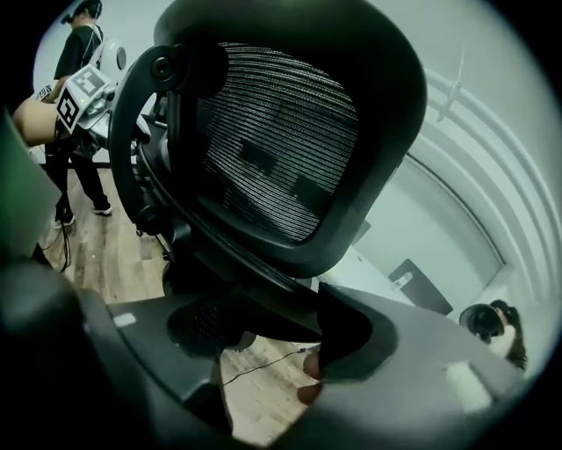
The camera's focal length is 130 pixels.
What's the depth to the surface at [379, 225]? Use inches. 44.6in
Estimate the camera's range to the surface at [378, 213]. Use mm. 1134mm
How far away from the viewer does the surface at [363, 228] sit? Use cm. 102.2cm
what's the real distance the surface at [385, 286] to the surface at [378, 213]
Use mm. 685mm
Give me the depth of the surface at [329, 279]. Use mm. 609mm
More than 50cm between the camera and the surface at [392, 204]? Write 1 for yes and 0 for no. 1
